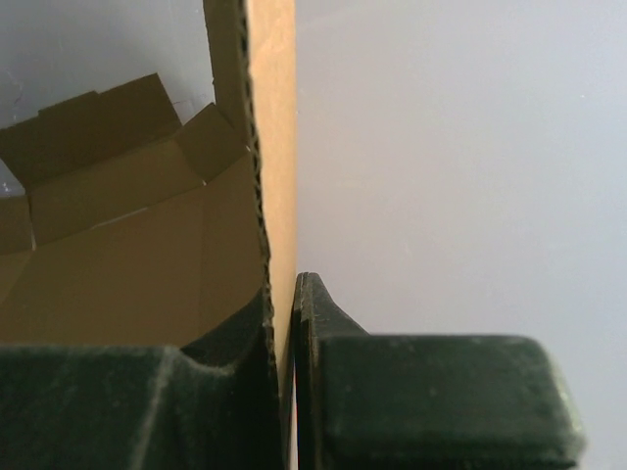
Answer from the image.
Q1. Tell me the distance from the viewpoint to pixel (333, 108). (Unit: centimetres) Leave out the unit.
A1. 36.4

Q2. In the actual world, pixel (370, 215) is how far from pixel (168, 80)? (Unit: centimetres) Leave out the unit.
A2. 25.1

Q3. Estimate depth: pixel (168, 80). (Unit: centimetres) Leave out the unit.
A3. 39.6

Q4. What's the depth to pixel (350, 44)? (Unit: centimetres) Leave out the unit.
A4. 36.6

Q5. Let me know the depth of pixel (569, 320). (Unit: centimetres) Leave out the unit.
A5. 32.0

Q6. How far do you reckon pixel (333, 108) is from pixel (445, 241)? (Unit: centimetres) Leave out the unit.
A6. 16.1

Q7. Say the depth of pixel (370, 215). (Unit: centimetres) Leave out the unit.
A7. 35.2

